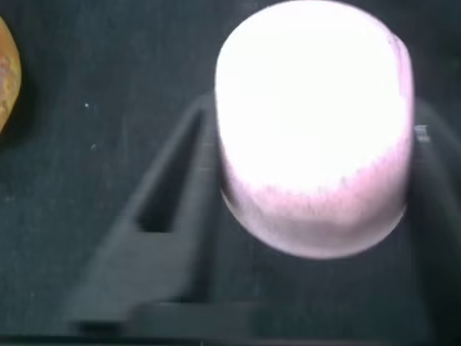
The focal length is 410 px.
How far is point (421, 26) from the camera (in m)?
0.133
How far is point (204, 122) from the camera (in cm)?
10.3
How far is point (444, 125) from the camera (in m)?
0.102
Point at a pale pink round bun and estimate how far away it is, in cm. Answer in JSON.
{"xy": [312, 120], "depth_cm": 9.1}
